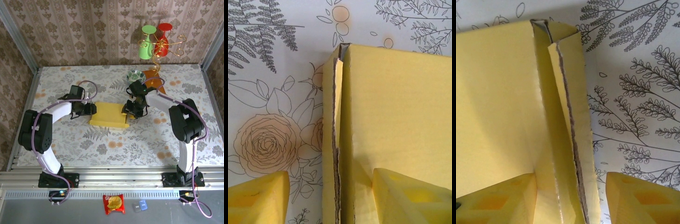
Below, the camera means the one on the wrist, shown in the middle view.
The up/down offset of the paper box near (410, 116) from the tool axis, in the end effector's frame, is 2.4 cm up.
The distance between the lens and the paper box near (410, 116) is 10.3 cm.
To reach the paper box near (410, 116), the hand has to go right.
